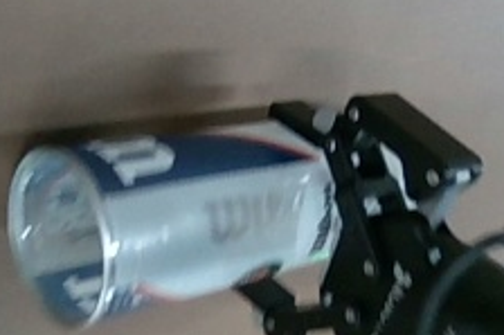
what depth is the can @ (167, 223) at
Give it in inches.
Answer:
13.9
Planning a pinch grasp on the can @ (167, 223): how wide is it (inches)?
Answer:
2.7
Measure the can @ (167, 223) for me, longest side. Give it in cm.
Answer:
14.9
